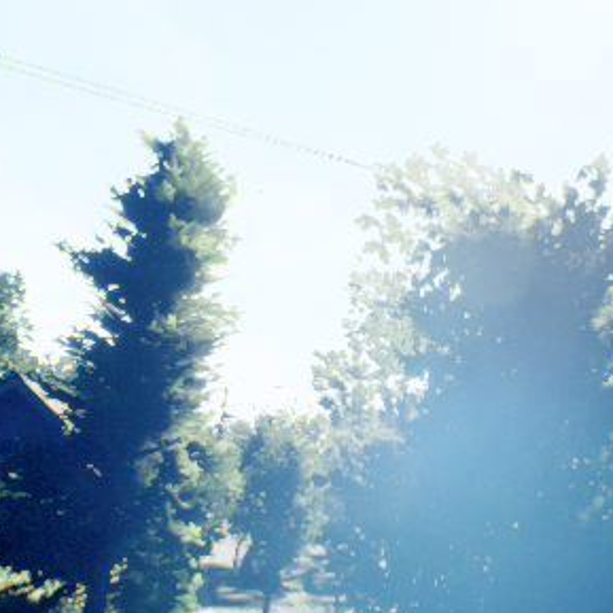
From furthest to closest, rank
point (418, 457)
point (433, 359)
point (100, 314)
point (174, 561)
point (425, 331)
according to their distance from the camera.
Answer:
point (100, 314), point (174, 561), point (425, 331), point (418, 457), point (433, 359)

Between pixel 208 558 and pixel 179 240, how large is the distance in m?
26.1

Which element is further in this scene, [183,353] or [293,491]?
[293,491]

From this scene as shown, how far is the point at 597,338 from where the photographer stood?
5.00m

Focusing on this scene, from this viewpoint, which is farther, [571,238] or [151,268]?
[151,268]

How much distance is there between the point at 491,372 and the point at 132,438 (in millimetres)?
16546

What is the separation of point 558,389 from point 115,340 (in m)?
15.8

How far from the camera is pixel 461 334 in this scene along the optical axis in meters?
5.15

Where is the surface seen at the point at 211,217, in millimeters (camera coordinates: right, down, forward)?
(-2662, -2601, 21798)

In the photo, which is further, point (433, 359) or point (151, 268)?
point (151, 268)

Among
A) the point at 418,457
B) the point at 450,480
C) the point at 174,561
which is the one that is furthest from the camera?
the point at 174,561

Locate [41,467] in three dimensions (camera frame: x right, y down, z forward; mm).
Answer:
(-6723, 4347, 19219)

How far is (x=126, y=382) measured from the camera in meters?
20.3

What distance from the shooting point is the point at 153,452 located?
18.7 m

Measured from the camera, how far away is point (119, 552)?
1738 cm

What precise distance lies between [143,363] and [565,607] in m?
16.2

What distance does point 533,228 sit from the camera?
5.12 metres

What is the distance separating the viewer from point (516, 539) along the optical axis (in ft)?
13.2

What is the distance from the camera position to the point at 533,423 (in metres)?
4.61

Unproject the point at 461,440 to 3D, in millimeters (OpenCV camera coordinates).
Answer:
(1027, 884, 4277)

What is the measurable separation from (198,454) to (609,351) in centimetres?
1642

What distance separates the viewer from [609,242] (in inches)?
192

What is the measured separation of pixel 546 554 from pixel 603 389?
146cm
